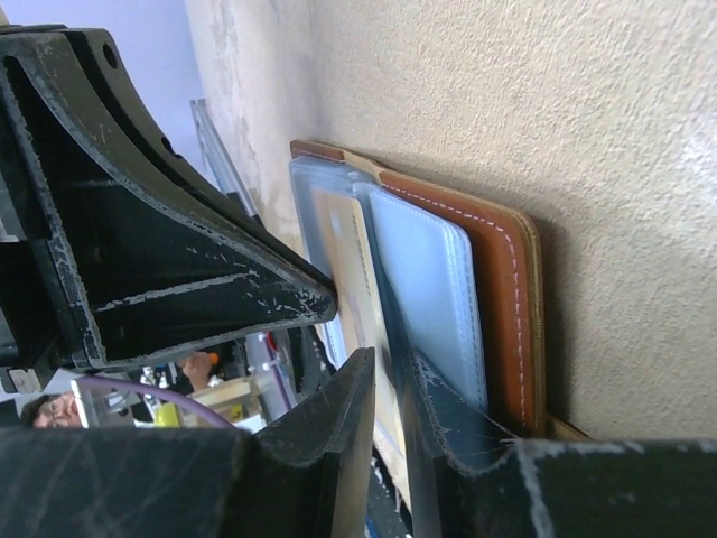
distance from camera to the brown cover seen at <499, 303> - 89 millimetres
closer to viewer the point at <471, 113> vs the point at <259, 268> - the point at <471, 113>
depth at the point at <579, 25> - 66 millimetres
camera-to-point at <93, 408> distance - 1187 millimetres
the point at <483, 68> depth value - 88 millimetres
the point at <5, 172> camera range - 127 millimetres
